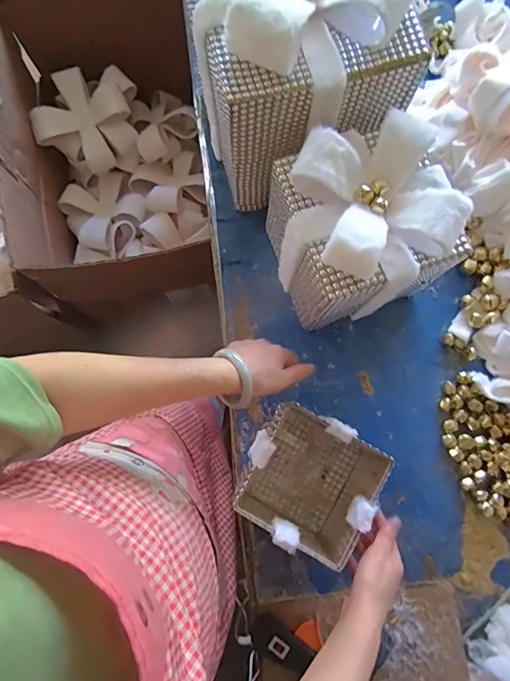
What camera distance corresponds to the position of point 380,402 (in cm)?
71.6

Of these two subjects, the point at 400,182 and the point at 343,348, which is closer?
the point at 400,182

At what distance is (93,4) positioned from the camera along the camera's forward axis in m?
1.13

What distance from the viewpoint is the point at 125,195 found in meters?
1.35

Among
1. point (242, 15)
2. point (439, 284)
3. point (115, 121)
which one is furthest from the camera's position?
point (115, 121)

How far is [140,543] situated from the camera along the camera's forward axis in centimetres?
38.1

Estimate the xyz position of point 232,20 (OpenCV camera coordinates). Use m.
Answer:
(-0.026, -0.371, 0.482)

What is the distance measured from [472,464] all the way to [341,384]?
0.826ft

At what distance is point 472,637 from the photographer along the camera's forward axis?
0.67m

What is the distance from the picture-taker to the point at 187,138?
1.44 m

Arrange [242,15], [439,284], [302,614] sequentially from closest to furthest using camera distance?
[242,15] < [302,614] < [439,284]

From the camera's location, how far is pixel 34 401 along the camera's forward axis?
13.62 inches

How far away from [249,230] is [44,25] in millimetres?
973

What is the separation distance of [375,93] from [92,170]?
3.510 feet

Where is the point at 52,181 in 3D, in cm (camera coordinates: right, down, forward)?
(-62.6, -49.2, 128.7)

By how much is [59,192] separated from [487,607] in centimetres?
148.5

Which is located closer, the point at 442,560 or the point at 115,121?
the point at 442,560

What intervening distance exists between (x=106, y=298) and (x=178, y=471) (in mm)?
742

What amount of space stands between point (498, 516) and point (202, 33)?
854 mm

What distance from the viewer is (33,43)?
1.21 metres

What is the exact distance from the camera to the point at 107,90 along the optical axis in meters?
1.20

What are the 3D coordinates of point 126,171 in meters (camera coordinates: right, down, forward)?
(-0.418, -0.550, 1.357)

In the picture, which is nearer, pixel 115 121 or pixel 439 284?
pixel 439 284
